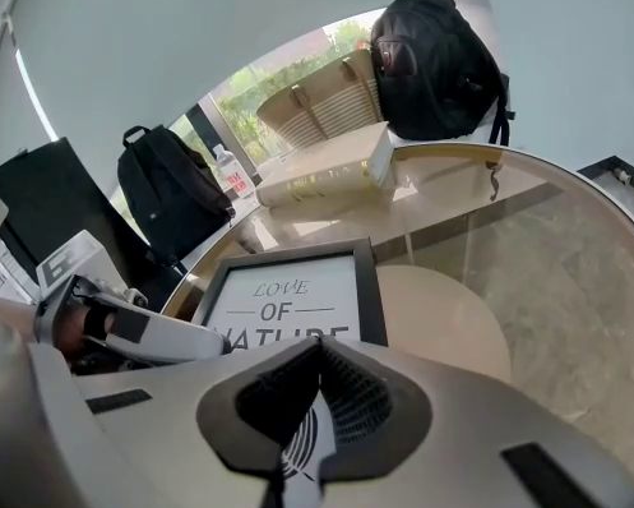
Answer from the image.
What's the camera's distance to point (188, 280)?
33.6 centimetres from the camera.
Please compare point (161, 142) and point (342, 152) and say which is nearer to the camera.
The closer one is point (342, 152).
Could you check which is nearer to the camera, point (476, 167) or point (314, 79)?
Looks like point (476, 167).
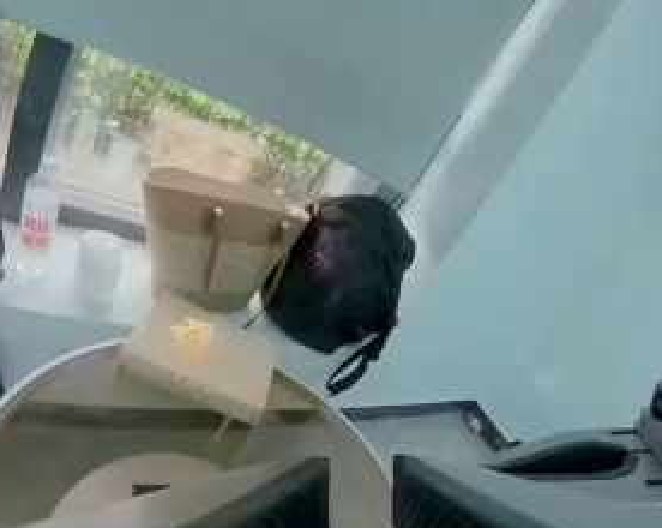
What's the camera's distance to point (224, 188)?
77.0 centimetres from the camera.
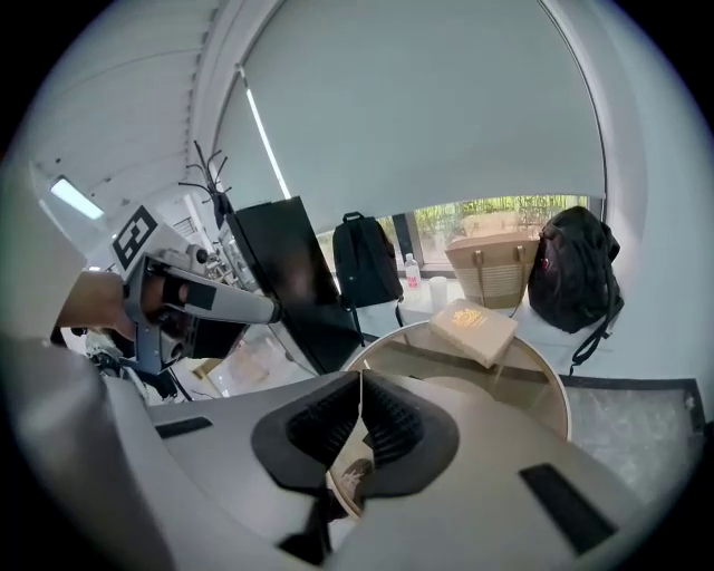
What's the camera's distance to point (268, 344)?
177.0 centimetres from the camera.
